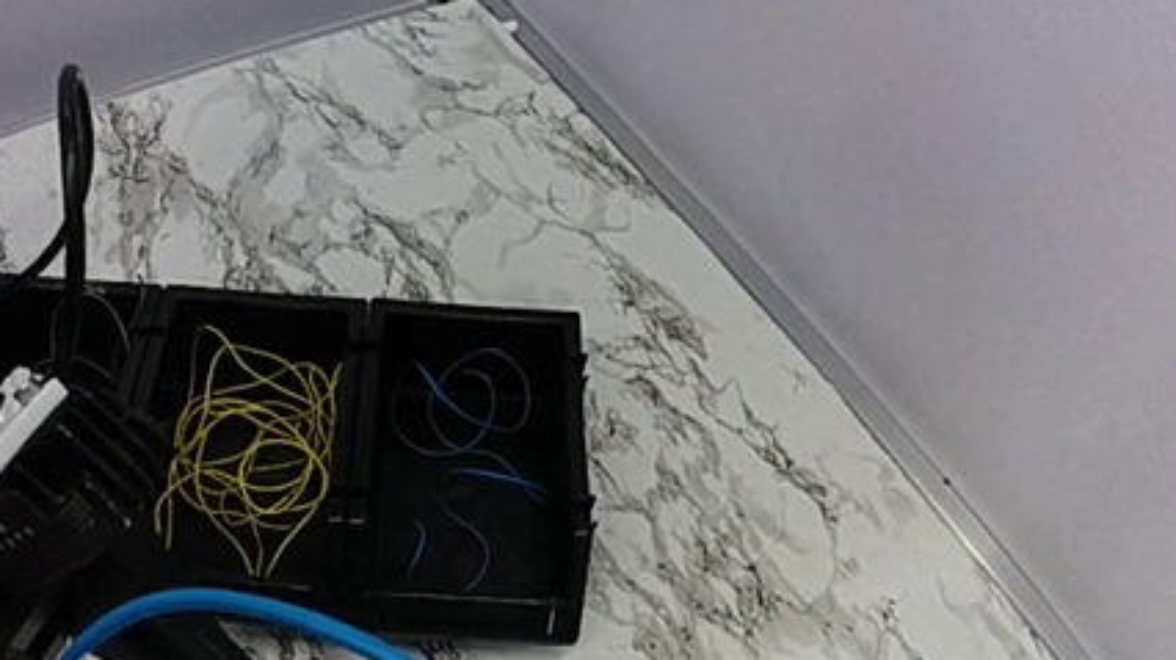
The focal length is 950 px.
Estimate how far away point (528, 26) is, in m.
0.872
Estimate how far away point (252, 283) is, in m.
0.632
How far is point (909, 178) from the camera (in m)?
0.557
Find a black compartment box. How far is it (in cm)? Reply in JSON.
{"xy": [476, 548], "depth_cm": 52.3}
